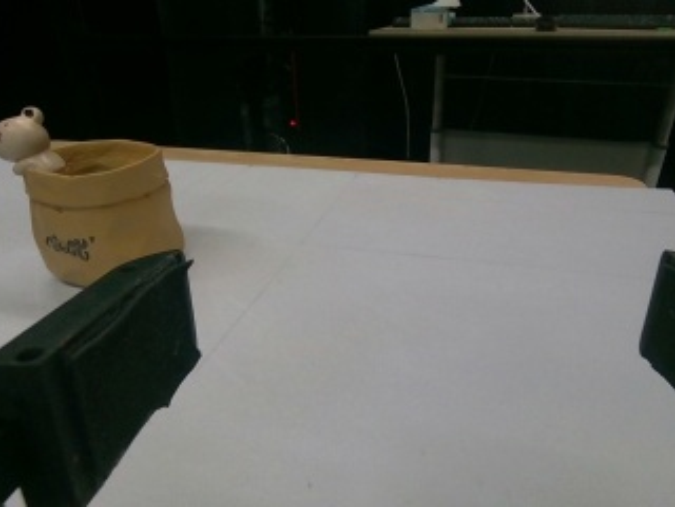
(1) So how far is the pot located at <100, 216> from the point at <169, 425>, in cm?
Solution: 13.2 cm
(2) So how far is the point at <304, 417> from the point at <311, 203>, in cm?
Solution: 23.2 cm
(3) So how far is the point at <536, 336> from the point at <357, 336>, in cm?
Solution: 9.3 cm
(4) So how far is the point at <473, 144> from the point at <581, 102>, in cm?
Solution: 38.9 cm
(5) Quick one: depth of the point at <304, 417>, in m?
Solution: 0.198 m
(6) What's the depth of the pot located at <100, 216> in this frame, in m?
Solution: 0.270 m
